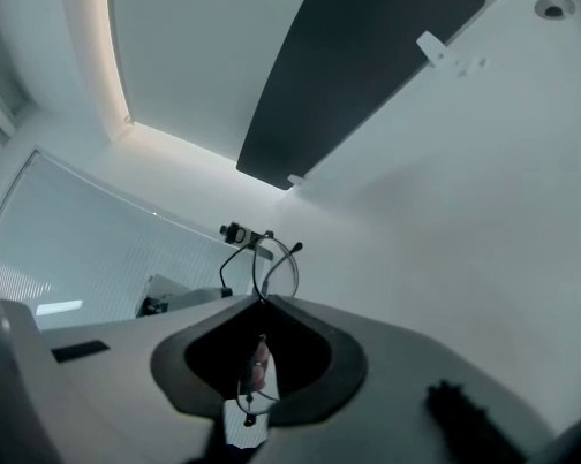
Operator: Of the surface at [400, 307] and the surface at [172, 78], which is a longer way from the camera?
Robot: the surface at [172, 78]
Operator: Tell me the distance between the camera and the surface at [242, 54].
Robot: 14.8in
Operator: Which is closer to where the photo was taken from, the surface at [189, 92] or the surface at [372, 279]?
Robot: the surface at [372, 279]
